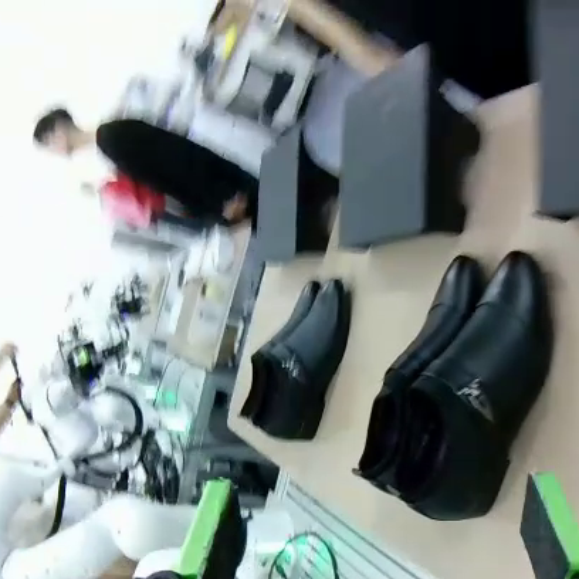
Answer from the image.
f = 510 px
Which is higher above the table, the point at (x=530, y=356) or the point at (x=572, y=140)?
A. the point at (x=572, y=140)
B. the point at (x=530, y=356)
A
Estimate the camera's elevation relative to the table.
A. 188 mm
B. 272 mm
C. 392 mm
C
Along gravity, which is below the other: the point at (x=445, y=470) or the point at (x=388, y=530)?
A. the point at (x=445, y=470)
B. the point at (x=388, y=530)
B
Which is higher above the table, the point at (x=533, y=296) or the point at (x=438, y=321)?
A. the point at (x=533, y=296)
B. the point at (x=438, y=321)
B
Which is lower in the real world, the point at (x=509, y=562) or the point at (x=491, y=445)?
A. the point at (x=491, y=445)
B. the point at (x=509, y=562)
B
